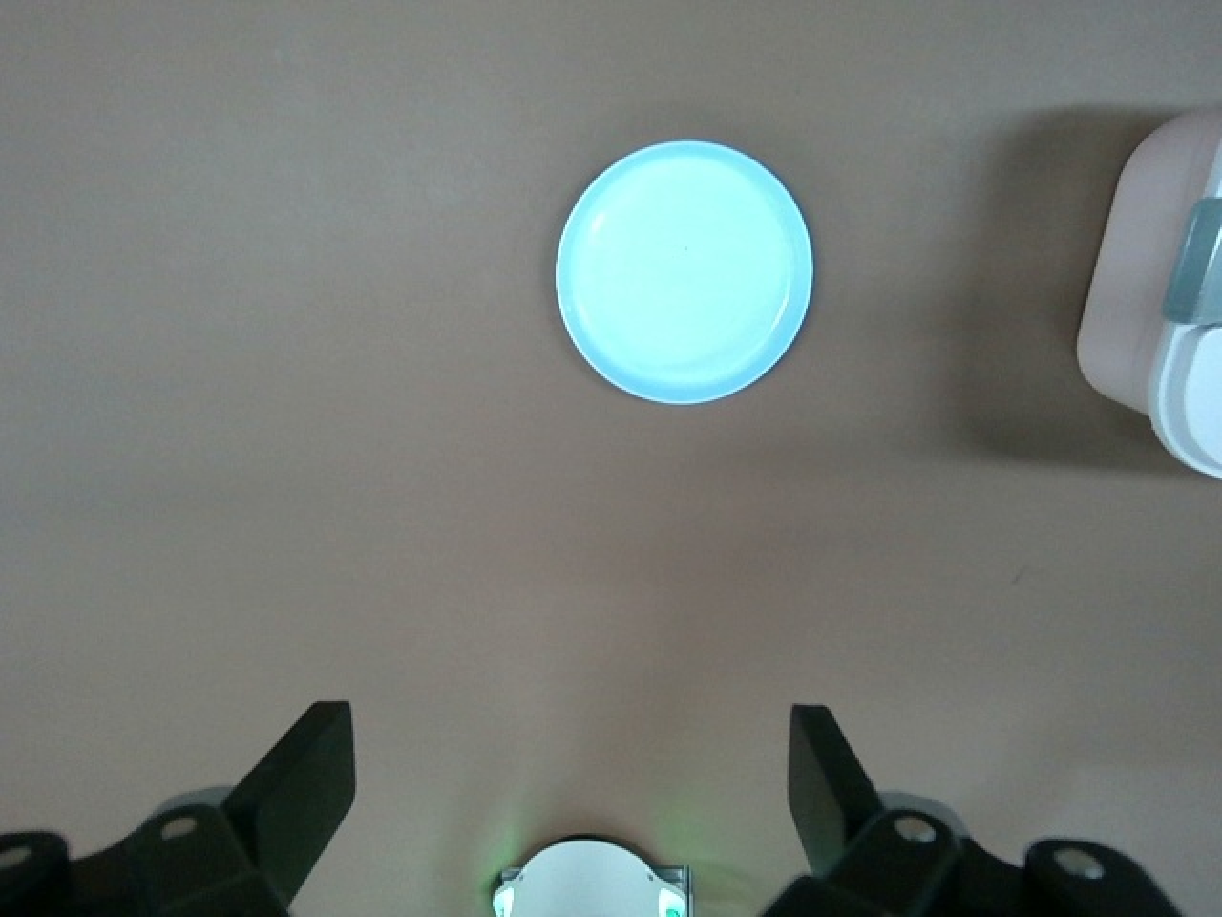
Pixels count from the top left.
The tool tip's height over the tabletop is 0.436 m.
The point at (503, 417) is 0.000 m above the tabletop.
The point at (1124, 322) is 0.073 m above the tabletop.
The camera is 0.573 m above the tabletop.
